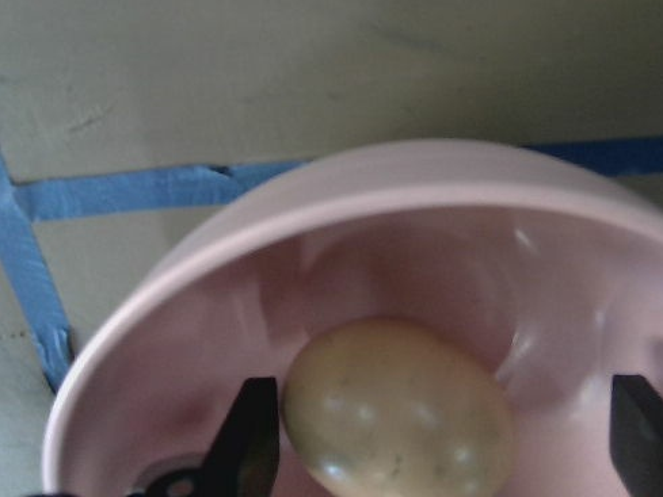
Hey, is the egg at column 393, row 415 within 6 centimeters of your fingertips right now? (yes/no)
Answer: yes
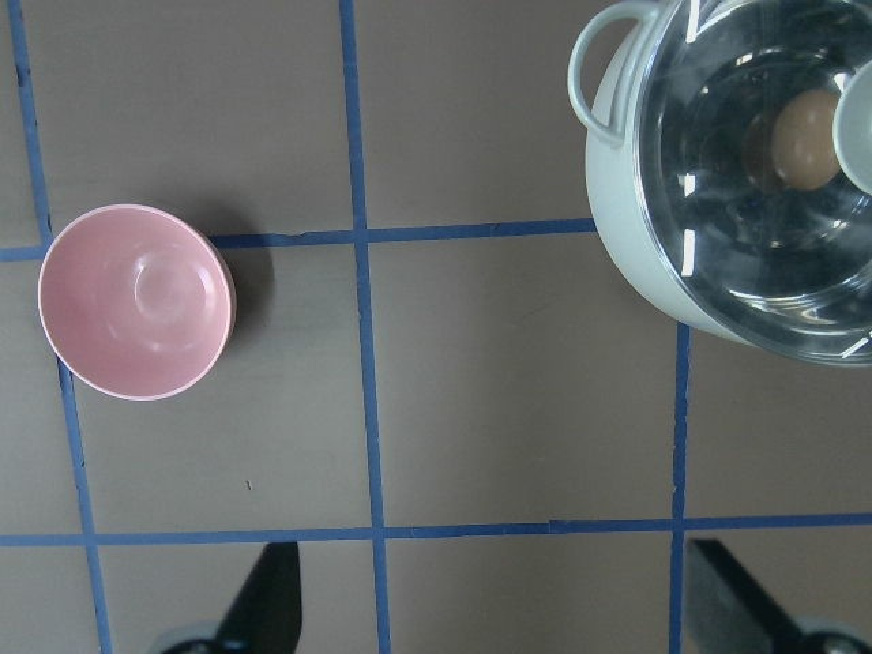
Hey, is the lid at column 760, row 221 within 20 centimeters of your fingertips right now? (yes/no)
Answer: no
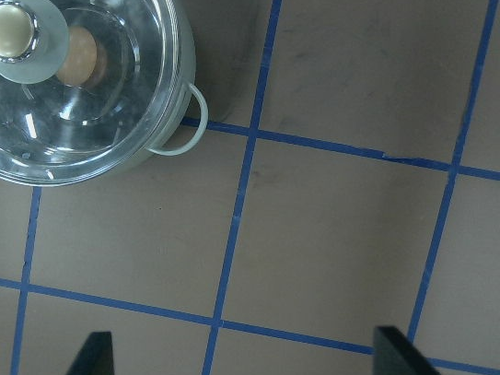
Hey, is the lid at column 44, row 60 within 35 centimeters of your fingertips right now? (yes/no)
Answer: yes
